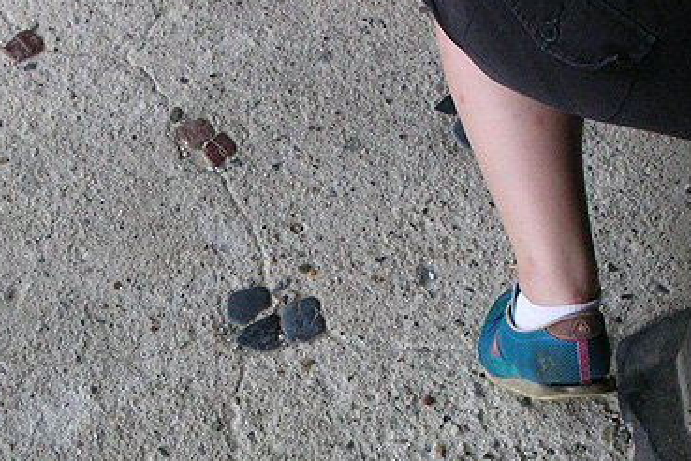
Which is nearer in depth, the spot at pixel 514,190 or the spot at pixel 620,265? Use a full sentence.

Weighing the spot at pixel 514,190 against the spot at pixel 620,265 for camera distance, the nearer is the spot at pixel 514,190.

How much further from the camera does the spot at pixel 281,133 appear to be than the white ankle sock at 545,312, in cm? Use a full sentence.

Along the optical axis, the spot at pixel 281,133 is offset behind the white ankle sock at 545,312 by 36 cm.

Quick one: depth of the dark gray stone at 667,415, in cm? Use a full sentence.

The dark gray stone at 667,415 lies at roughly 171 cm from the camera.

